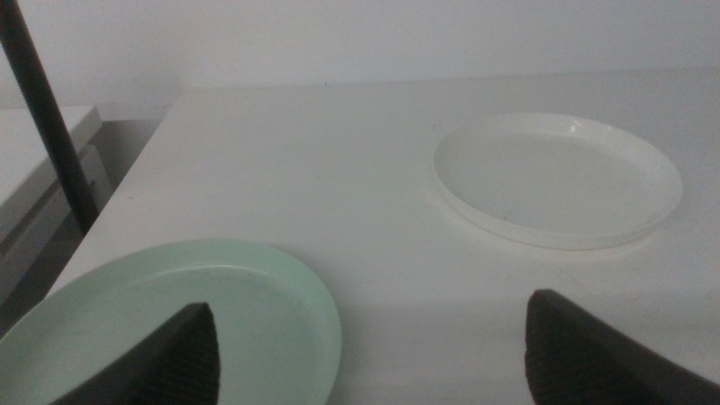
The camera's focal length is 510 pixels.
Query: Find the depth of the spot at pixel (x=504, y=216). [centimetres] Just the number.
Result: 39.3
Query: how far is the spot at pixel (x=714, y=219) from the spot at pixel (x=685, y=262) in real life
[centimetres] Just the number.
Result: 6.3
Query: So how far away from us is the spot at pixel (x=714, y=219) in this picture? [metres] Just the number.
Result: 0.373
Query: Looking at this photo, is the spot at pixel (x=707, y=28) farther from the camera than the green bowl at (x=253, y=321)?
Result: Yes
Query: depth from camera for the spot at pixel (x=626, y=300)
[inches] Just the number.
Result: 12.4
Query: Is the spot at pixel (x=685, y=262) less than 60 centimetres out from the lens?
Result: Yes
